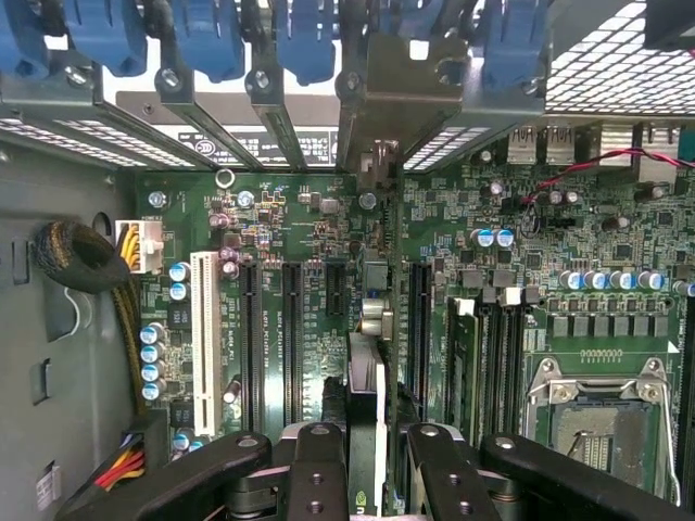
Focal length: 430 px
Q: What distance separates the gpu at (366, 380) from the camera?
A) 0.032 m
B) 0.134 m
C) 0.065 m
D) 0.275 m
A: B) 0.134 m
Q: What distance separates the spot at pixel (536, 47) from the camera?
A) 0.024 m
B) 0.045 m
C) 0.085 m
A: C) 0.085 m
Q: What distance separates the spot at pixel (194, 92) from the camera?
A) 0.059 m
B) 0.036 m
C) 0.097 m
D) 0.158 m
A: C) 0.097 m
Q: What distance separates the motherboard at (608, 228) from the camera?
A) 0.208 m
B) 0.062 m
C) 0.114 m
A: A) 0.208 m
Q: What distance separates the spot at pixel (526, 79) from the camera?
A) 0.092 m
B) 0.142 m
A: A) 0.092 m
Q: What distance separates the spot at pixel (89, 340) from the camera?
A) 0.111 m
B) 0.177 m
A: B) 0.177 m
